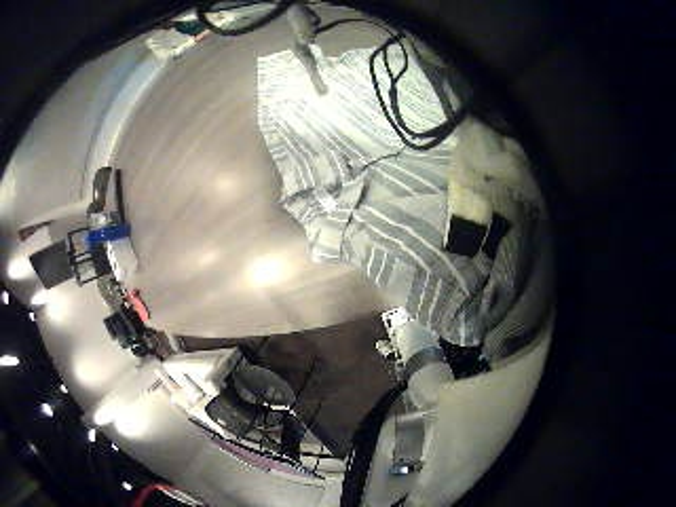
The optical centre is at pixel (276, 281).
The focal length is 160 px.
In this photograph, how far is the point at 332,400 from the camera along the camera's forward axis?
5.062 feet

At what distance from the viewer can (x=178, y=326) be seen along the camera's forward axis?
62.4cm

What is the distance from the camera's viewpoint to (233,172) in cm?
28.7

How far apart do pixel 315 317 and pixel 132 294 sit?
3.257 feet

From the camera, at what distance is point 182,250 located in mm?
433

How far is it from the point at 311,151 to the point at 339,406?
92.13 inches

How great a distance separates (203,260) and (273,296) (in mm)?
219

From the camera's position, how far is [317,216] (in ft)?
0.780

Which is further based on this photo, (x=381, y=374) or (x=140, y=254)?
(x=381, y=374)

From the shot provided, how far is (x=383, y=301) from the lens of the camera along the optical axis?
0.854ft

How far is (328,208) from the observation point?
0.751 feet

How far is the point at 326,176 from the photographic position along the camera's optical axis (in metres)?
0.206

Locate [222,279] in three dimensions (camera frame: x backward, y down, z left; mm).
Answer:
(-403, -3, 138)

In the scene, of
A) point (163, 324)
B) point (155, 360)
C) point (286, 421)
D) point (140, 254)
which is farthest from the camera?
point (155, 360)

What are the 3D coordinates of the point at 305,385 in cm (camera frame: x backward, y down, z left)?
(-128.9, 97.0, -27.6)

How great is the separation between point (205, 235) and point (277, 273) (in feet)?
0.695

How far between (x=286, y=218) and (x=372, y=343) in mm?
1309

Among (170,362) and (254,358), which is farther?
(170,362)

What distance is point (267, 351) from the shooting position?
5.357 ft

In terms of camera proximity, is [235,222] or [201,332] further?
[201,332]

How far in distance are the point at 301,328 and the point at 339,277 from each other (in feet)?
0.494

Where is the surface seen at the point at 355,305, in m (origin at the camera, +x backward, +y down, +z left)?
(-0.286, 0.047, -0.157)

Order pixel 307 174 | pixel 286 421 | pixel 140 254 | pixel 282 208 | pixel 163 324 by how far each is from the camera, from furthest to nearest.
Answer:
pixel 286 421, pixel 163 324, pixel 140 254, pixel 282 208, pixel 307 174
